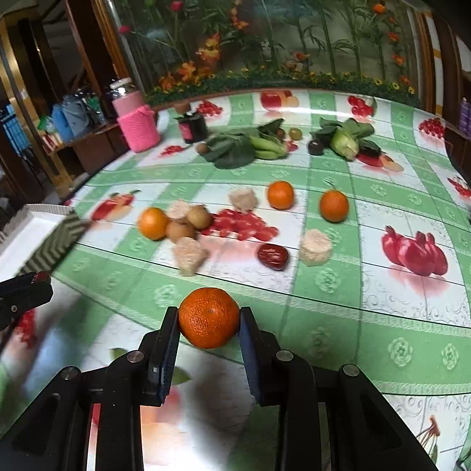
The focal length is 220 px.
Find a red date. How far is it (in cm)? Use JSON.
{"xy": [274, 255], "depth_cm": 16.8}
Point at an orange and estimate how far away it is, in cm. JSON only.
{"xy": [207, 313], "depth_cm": 10.5}
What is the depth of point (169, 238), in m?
0.21
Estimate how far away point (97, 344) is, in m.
0.16
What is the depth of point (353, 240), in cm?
17.4
